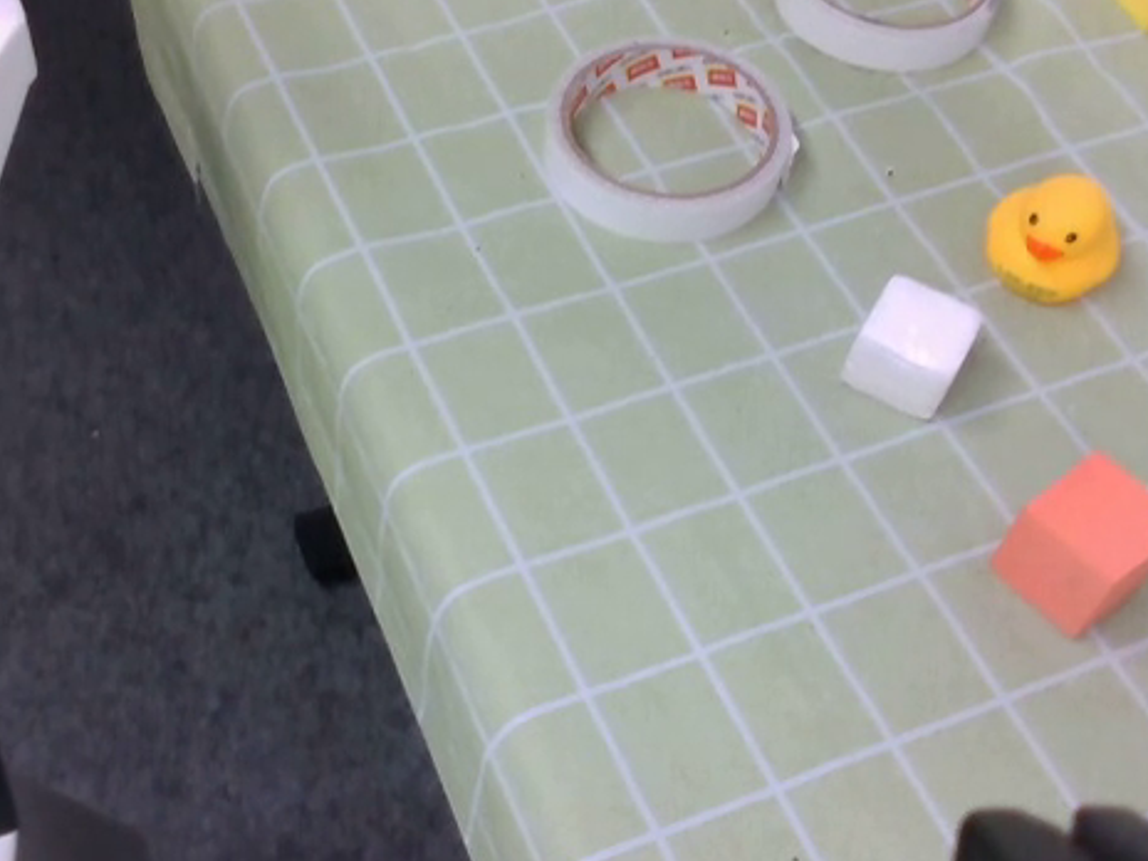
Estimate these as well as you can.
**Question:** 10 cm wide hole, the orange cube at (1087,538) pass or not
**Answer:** Yes

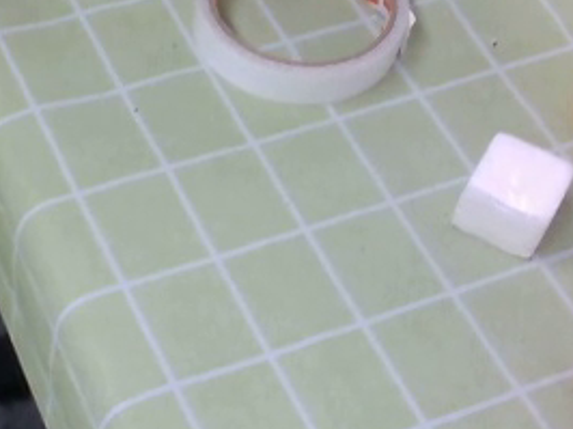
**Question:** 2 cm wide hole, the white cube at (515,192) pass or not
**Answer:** No

